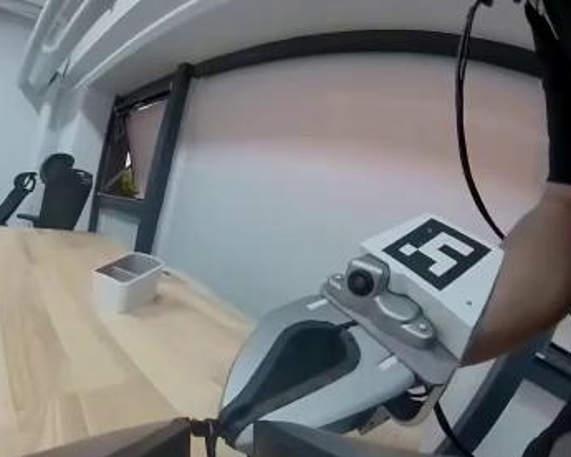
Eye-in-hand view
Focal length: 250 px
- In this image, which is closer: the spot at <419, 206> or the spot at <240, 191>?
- the spot at <419, 206>
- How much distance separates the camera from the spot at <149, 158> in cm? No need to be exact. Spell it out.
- one hundred eighty centimetres
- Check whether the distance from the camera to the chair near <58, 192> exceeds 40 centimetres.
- yes
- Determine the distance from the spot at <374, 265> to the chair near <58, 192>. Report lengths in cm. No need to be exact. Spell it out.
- one hundred forty-three centimetres
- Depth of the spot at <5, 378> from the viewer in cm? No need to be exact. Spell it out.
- twelve centimetres
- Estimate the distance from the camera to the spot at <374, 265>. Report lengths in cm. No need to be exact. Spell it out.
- sixteen centimetres
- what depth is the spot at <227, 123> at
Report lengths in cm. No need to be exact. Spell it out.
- one hundred thirty-one centimetres
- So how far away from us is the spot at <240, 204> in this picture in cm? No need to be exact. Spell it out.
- one hundred nineteen centimetres
